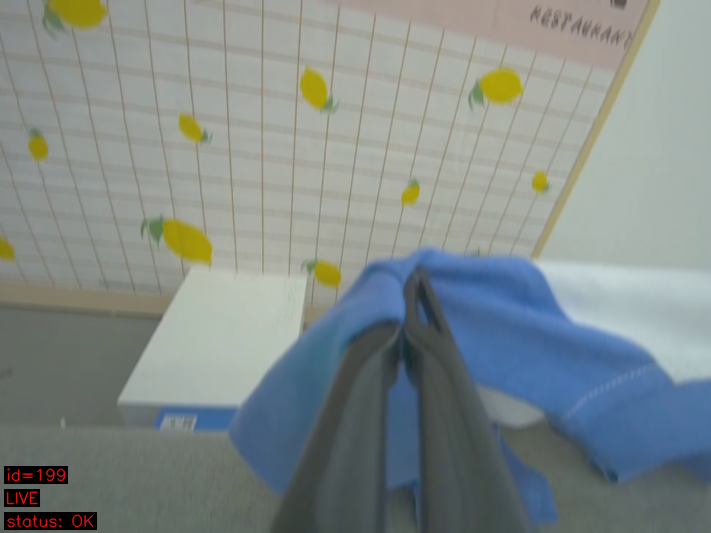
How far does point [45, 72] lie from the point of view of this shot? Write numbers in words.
fifty-two centimetres

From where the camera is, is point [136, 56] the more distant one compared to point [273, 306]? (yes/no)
no

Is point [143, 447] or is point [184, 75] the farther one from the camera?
point [184, 75]

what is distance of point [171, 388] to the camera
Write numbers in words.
fifty-four centimetres

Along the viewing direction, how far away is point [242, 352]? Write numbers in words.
sixty centimetres

